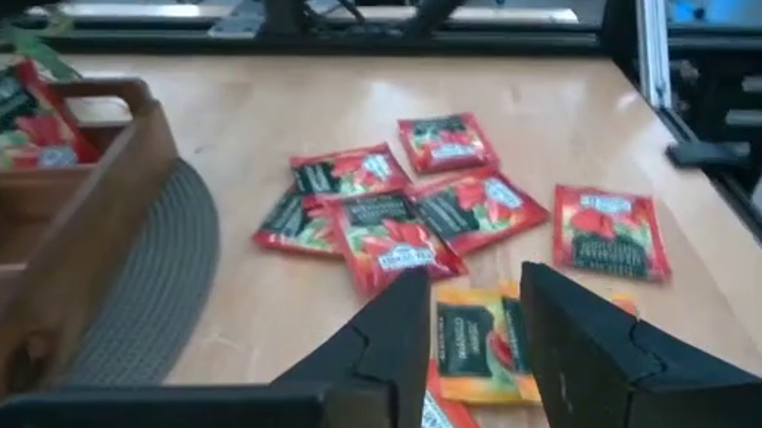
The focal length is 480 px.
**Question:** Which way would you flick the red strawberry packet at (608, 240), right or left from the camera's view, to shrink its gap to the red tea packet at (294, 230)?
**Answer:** left

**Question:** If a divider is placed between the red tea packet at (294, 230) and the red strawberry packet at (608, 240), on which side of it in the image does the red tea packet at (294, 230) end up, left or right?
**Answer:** left

